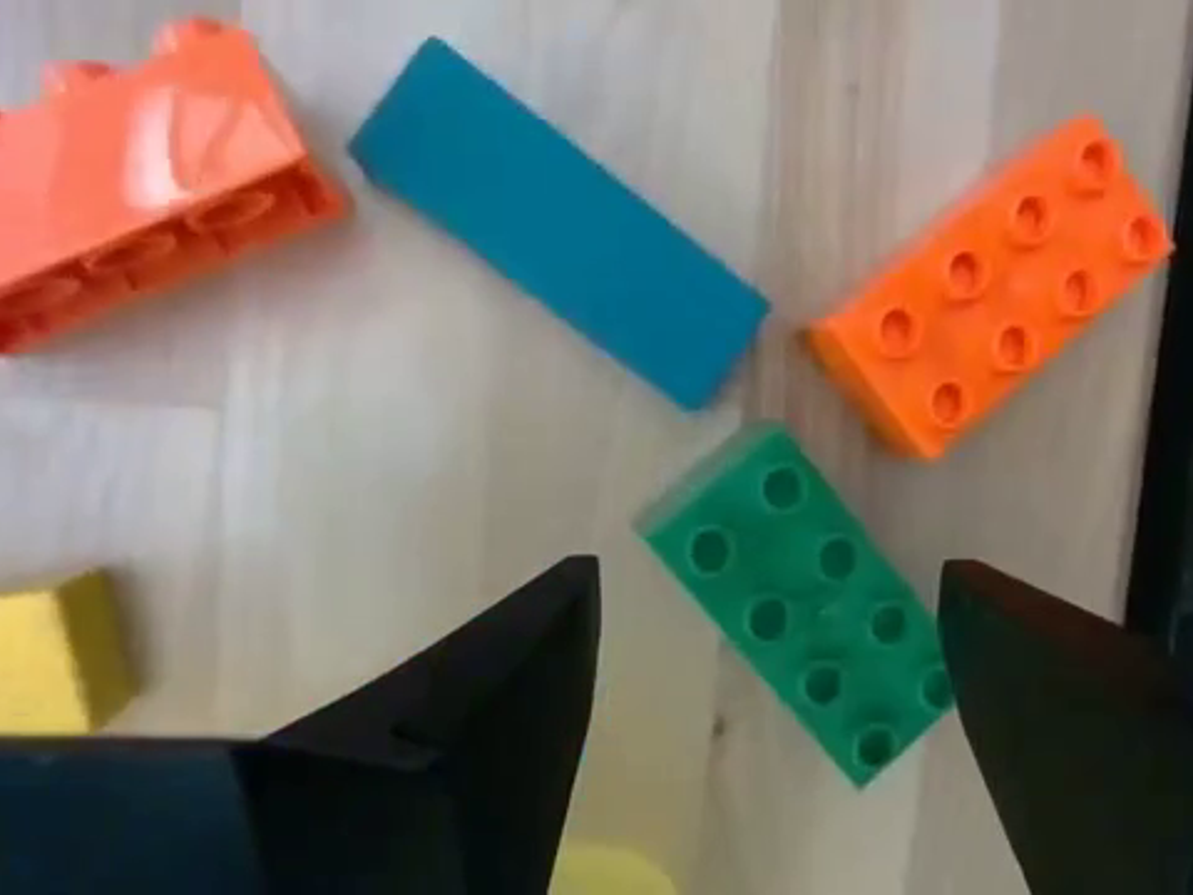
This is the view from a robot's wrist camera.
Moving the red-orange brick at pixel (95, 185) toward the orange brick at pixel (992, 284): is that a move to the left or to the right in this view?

Right.

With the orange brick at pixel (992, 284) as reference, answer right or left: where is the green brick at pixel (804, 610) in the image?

Left.

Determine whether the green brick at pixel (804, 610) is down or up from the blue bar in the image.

Down.

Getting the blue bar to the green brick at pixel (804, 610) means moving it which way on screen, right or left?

Right.

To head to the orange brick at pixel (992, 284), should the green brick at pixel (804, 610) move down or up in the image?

Up.

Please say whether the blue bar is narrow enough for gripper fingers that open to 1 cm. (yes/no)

No.

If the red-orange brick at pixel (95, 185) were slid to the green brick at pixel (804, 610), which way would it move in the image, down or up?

Down.

